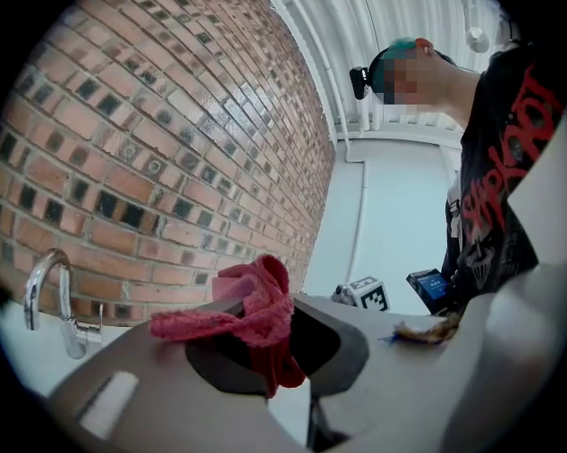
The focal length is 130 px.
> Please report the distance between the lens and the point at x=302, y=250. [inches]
The camera is 42.0 inches from the point at x=302, y=250.
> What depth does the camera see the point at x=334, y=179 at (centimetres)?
Somewhere near 144.3 centimetres.
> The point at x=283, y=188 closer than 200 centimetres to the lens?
yes
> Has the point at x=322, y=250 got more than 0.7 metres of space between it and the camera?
yes
